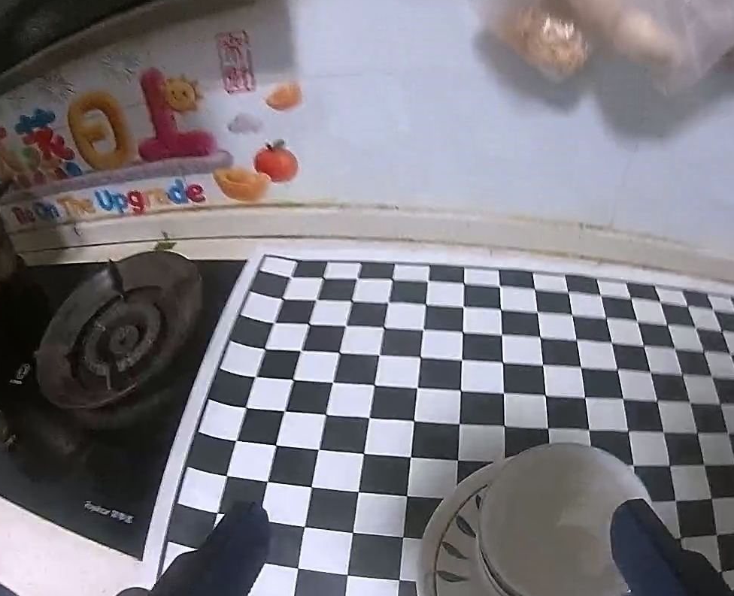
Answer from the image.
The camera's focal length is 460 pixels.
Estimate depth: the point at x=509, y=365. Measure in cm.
Around 47.2 centimetres.

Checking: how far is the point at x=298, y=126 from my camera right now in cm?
Around 56.6 centimetres.

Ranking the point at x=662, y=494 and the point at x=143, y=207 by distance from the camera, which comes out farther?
The point at x=143, y=207.

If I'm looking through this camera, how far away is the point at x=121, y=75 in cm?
Around 53.5 centimetres.

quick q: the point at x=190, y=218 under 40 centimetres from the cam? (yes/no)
No.

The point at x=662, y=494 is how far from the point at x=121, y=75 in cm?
Around 83.8 centimetres.

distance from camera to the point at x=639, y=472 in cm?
Around 36.4 centimetres.

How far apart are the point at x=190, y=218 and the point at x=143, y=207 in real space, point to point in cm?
Around 10.3 centimetres.

